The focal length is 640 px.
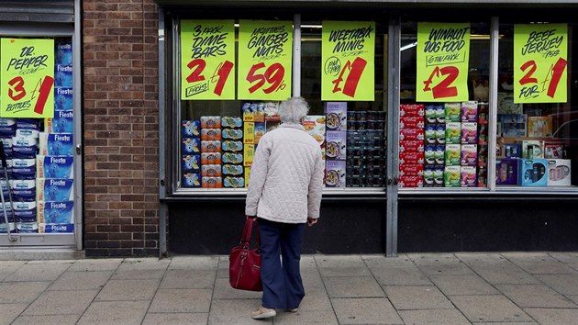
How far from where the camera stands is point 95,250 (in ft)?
22.9

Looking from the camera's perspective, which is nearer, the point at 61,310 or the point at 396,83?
the point at 61,310

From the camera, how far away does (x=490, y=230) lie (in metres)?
7.21

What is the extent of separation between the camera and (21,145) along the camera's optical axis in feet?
23.4

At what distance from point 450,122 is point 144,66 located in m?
3.50

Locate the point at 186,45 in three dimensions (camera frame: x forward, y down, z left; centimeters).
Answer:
(699, -128, 112)

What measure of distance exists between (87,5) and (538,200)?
5.37 metres

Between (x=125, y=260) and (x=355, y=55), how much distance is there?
3.39m

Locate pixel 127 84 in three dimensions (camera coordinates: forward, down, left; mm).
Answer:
(6848, -842, 1738)

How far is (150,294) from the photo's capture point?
5785 millimetres

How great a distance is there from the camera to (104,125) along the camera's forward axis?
22.5 feet

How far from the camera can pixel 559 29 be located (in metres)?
7.23

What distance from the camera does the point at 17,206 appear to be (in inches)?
283

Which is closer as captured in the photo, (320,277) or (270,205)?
(270,205)

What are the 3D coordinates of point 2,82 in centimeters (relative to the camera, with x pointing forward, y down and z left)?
(695, -87, 312)

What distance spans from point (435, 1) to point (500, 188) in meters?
2.29

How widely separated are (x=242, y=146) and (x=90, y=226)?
6.17 ft

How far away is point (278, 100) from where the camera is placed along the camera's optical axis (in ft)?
23.4

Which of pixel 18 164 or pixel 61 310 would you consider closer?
pixel 61 310

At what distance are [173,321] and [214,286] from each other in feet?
3.18

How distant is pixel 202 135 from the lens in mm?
7211
